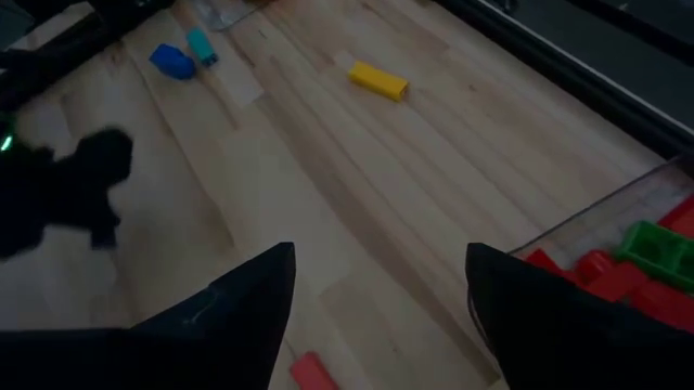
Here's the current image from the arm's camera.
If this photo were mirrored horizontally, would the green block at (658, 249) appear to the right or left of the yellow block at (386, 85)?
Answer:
Left
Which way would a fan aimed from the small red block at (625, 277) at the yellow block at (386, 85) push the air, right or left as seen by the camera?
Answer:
Left
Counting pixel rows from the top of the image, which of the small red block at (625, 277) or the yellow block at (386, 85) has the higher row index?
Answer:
The small red block
